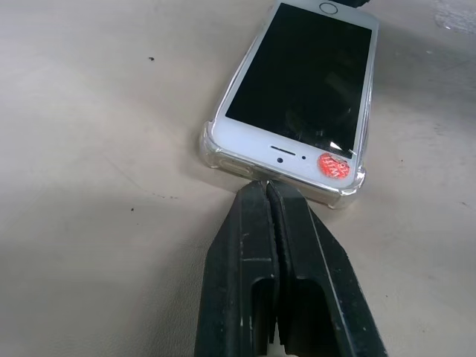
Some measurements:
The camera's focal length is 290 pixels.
Question: Give me the range from the camera to the small red sticker. Answer in centimeters. A rough figure will do.
Answer: 11

